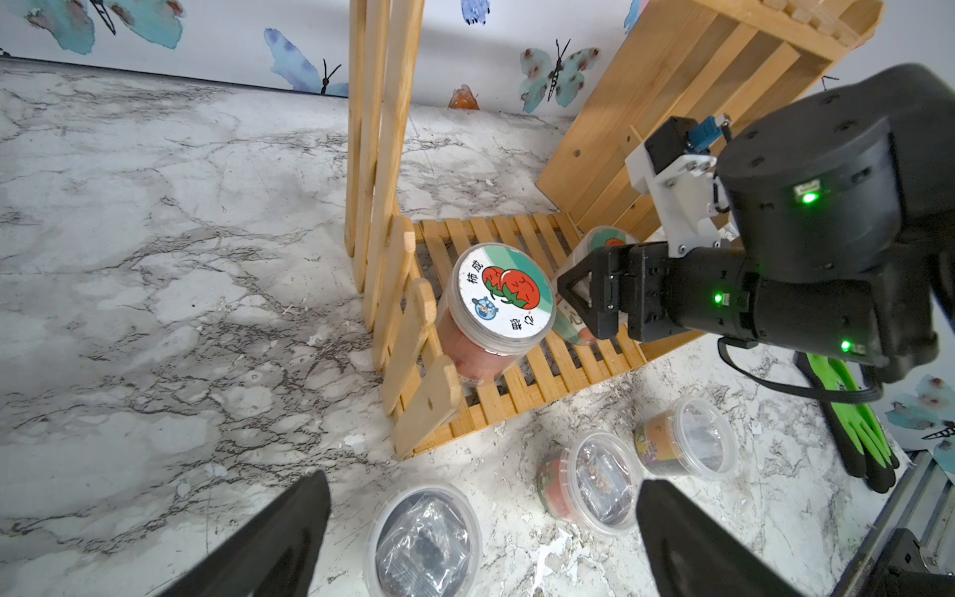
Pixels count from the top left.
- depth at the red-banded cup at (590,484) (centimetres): 25.0
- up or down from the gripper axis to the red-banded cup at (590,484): down
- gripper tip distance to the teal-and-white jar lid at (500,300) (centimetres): 15.2
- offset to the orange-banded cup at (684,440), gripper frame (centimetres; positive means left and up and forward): (-17.9, -14.5, 15.0)
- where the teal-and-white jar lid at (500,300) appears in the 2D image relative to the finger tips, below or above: above
